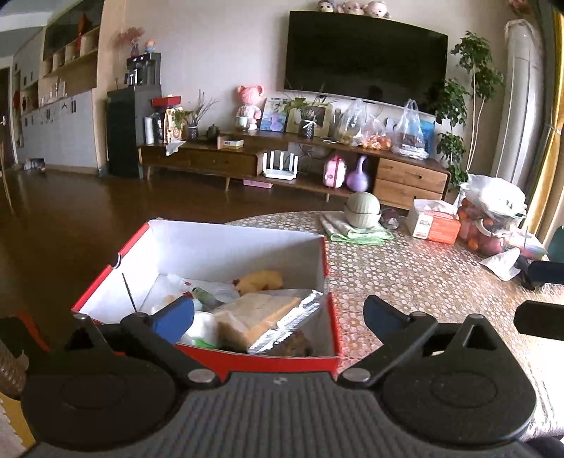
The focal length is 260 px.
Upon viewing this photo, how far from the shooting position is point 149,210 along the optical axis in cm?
172.0

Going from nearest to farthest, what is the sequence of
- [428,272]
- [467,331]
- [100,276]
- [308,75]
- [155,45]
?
[467,331]
[100,276]
[428,272]
[308,75]
[155,45]

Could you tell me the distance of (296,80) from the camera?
1.69 meters

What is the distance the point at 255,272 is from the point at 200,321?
0.519ft

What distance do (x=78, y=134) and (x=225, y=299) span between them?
3051mm

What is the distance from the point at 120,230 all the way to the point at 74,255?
0.36 meters

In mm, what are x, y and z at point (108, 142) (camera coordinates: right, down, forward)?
(-1690, -906, 2095)

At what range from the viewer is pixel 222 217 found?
5.535 feet

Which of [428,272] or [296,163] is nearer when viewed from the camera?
[428,272]

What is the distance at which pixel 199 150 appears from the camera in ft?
6.17

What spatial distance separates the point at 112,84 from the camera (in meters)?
2.03

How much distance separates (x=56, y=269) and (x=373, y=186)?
2037 millimetres

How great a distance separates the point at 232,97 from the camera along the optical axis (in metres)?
1.93

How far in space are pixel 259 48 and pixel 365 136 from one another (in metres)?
1.08

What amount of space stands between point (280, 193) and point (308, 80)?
2.928 ft

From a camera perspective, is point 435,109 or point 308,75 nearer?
point 435,109

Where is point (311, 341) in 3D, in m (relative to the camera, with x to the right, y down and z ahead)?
(0.040, 0.135, 0.315)

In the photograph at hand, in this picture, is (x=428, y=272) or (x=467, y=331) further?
(x=428, y=272)

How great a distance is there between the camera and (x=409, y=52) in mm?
1332

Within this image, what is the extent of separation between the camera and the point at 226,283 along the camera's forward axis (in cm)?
42.0

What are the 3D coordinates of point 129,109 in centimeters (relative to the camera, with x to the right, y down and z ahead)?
(-131.2, -109.2, 185.1)

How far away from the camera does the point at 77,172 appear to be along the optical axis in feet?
7.97

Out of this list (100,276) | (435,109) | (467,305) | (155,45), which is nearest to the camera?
(100,276)
